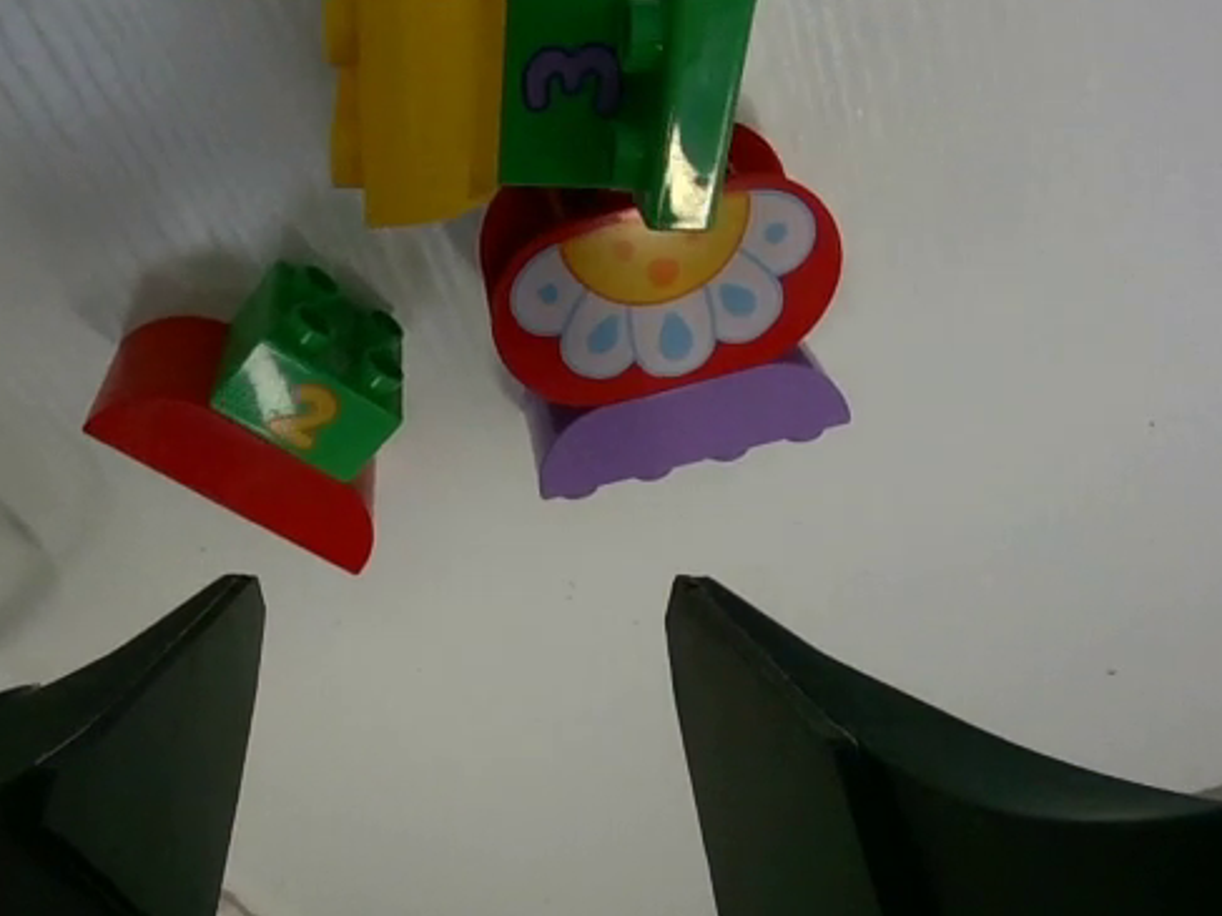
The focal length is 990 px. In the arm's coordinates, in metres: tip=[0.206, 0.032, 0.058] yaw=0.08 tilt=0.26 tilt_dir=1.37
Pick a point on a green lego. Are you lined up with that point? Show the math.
Green lego: at (307, 375)
Going straight down, the gripper lands at: (437, 348)
Error right in the image ≈ -0.025 m
Error up in the image ≈ 0.012 m (as if seen from straight overhead; perspective puts the point's pixel below the landing spot)
Image right, in the arm's axes = (cos(yaw), sin(yaw)) = (cos(0.08), sin(0.08)) = (0.997, 0.080)
Image up, in the arm's axes = (-sin(yaw), cos(yaw)) = (-0.080, 0.997)
Move = error right · image right + error up · image up = -0.025 · (0.997, 0.080) + 0.012 · (-0.080, 0.997) = (-0.026, 0.010) m
Goal = tip + move = (0.206, 0.032) + (-0.026, 0.010) = (0.180, 0.042) m
Distance to move = √((-0.026)² + 0.010²) = 0.028 m
Lined up (within 0.02 m)? 0.028 ≥ 0.02, so no
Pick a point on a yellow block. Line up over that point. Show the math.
Yellow block: at (415, 16)
Going straight down, the gripper lands at: (437, 348)
Error right in the image ≈ -0.004 m
Error up in the image ≈ 0.079 m
Image right, in the arm's axes = (cos(yaw), sin(yaw)) = (cos(0.08), sin(0.08)) = (0.997, 0.080)
Image up, in the arm's axes = (-sin(yaw), cos(yaw)) = (-0.080, 0.997)
Move = error right · image right + error up · image up = -0.004 · (0.997, 0.080) + 0.079 · (-0.080, 0.997) = (-0.010, 0.078) m
Goal = tip + move = (0.206, 0.032) + (-0.010, 0.078) = (0.196, 0.110) m
Distance to move = √((-0.010)² + 0.078²) = 0.079 m
Lined up before moving (within 0.02 m)? 0.079 ≥ 0.02, so no
